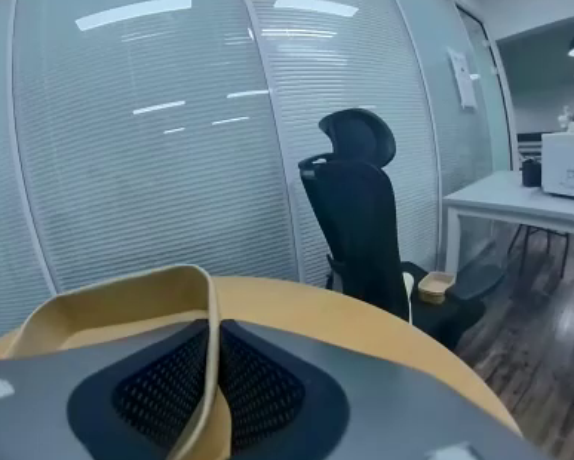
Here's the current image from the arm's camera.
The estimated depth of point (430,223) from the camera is 1.377 meters.
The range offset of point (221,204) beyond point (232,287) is 0.255 meters.
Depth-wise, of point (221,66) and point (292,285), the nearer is point (292,285).
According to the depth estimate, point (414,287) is 0.893 meters from the camera.
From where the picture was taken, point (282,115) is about 0.843 meters away.
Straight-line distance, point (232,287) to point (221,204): 0.371 meters.
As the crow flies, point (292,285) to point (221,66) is 0.814 meters.
